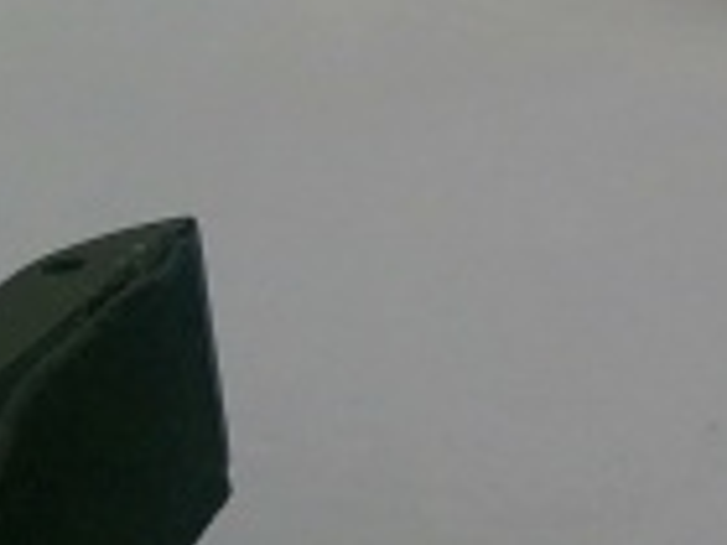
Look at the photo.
Pixel x=49, y=142 is at a depth of 10.4in.
Taking depth into account, pixel x=636, y=495 and pixel x=682, y=189 are 3.5in apart.
Weighing pixel x=636, y=495 against pixel x=610, y=147 for camera distance, the nearer is pixel x=636, y=495.
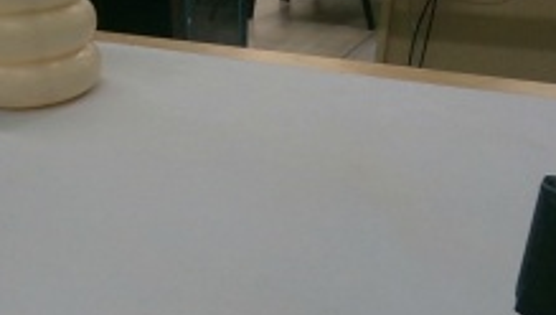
The cream ribbed cup at x=16, y=21 is at a depth of 13.7in.
Taking depth into account, the cream ribbed cup at x=16, y=21 and pixel x=407, y=222 are 10.6in apart.
Weighing pixel x=97, y=242 against pixel x=384, y=199 for camera distance, the nearer is pixel x=97, y=242.
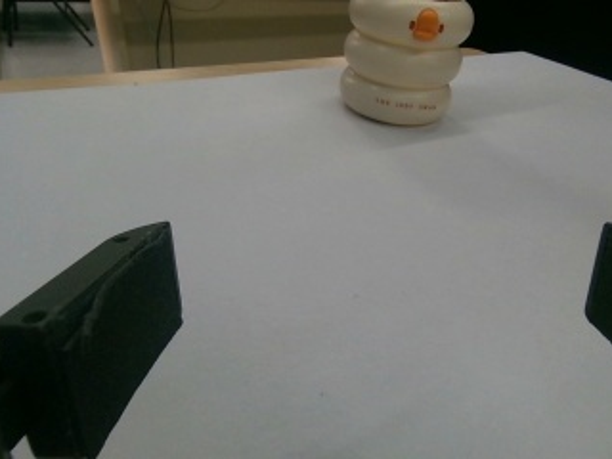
The cup at x=406, y=64 is at a depth of 12.7in.
Taking depth into account, pixel x=6, y=56 and the cup at x=406, y=64 are 120.8in apart.
Weighing pixel x=358, y=303 against pixel x=440, y=257 for camera distance, the nearer is pixel x=358, y=303.
